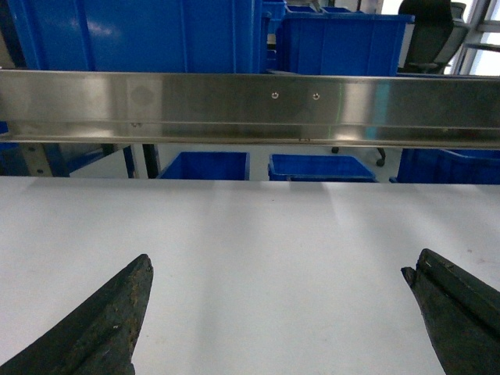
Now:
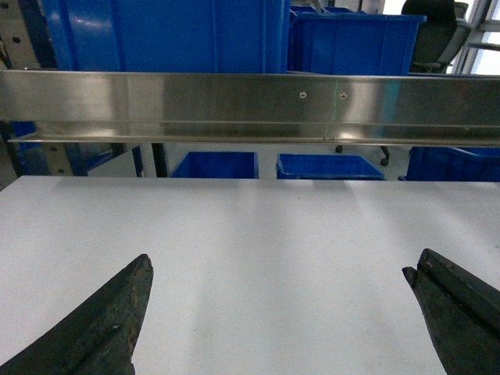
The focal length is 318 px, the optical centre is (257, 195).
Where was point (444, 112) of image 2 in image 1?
[420, 114]
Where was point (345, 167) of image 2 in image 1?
[338, 168]
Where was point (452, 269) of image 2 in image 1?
on the gripper
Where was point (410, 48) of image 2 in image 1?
[398, 49]
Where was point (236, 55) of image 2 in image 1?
[206, 55]
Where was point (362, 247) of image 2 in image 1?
[333, 250]
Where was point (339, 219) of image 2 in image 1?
[312, 221]
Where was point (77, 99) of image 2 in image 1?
[47, 99]
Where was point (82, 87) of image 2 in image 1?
[51, 87]
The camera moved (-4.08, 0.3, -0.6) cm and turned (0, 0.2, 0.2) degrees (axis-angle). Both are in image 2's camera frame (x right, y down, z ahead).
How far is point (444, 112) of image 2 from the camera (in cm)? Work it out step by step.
Same point in image 1: (420, 114)
Lens distortion: small
Corrected for the turn = (420, 114) rotated by (0, -0.2, -0.2) degrees = (418, 114)
Parallax in x = 418 - 444 = -26 px
Pixels from centre = 418 - 257 = 161 px
Depth = (focal length × move right - pixels from centre × move ahead) / parallax = (318 × (-4.08) - 161 × (-0.6)) / (-26) = (-1297.44 - (-96.6)) / (-26) = -1200.84 / (-26) = 46.2 cm
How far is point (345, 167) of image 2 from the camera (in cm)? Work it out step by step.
Same point in image 1: (338, 168)
Lens distortion: small
Corrected for the turn = (338, 168) rotated by (0, -0.2, -0.2) degrees = (337, 168)
Parallax in x = 337 - 345 = -8 px, too small to triangulate
Depth by eye ≈ 154.7 cm
